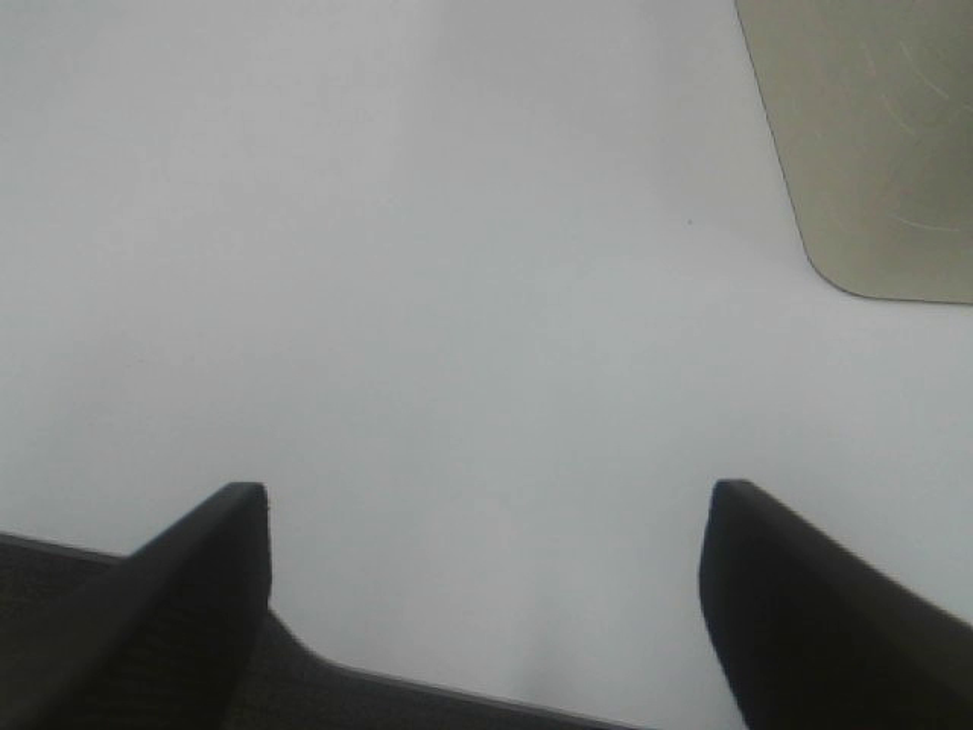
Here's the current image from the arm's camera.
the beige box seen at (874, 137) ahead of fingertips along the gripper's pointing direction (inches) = 11.2
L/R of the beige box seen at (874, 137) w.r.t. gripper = right
